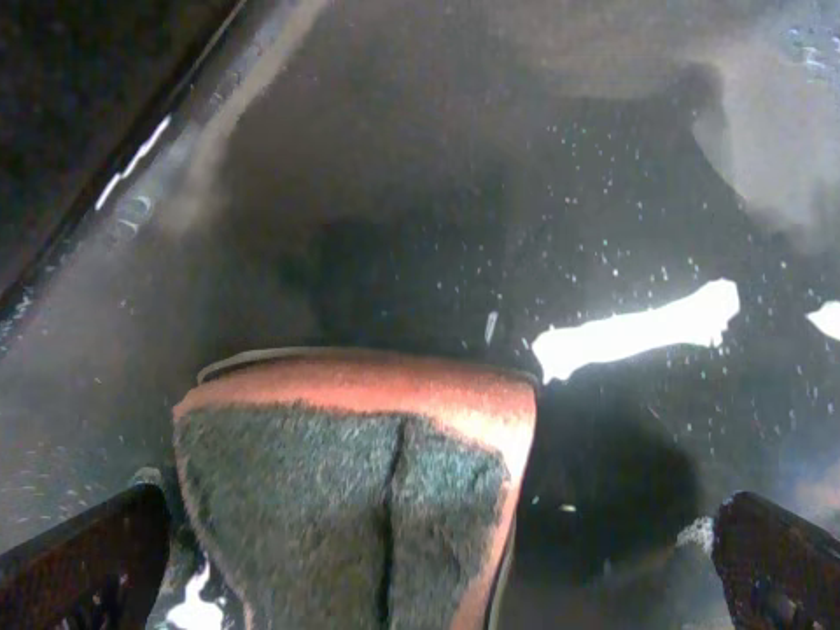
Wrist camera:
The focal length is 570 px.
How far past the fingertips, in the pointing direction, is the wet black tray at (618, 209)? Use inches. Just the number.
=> 1.0
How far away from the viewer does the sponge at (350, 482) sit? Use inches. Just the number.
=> 3.2
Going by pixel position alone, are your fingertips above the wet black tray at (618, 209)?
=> no
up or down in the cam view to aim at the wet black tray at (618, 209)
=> up
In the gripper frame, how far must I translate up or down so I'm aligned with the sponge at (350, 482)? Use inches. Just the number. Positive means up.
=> 0.6
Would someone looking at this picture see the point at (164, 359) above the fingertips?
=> yes
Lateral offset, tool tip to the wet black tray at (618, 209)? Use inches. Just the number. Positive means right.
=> 1.2
